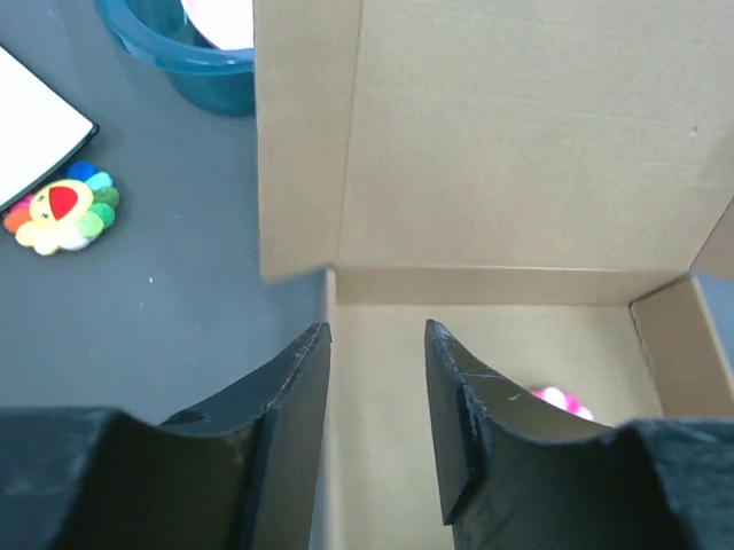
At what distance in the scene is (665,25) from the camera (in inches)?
8.22

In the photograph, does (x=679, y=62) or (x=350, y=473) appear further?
(x=350, y=473)

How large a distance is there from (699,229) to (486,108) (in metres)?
0.181

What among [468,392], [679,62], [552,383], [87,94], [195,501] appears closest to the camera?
[195,501]

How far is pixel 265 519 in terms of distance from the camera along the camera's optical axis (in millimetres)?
73

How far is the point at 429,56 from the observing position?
8.14 inches

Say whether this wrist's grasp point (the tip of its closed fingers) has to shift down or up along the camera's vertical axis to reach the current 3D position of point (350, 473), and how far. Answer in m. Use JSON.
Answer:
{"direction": "down", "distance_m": 0.107}

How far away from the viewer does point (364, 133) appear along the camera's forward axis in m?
0.224

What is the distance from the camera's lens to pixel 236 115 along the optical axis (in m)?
0.366

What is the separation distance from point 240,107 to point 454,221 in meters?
0.206

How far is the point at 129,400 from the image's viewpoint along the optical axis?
0.277m

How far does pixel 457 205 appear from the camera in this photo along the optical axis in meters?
0.260

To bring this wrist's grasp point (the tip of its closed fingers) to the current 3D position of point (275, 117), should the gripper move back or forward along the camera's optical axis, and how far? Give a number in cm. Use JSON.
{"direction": "forward", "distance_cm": 4.6}

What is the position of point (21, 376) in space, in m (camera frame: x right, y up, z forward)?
(-0.216, -0.062, 0.272)

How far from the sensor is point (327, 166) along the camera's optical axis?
0.739 feet

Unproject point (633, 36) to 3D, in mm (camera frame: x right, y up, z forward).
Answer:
(124, 114, 210)

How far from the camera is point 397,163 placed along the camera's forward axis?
23.7cm

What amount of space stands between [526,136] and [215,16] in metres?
0.306

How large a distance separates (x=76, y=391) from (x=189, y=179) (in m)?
0.166

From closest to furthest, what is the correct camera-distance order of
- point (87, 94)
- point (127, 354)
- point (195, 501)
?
point (195, 501) → point (127, 354) → point (87, 94)

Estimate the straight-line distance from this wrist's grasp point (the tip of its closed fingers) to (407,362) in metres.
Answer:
0.173

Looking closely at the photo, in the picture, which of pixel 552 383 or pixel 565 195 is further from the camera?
pixel 552 383

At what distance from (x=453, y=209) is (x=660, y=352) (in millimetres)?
215

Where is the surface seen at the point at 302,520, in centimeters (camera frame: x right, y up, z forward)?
(-1.7, -5.8, 10.6)

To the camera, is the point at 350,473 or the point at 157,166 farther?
the point at 157,166

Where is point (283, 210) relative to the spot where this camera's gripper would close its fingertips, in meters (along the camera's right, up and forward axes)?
(-0.045, 0.052, 0.075)

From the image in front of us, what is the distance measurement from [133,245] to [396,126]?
209 millimetres
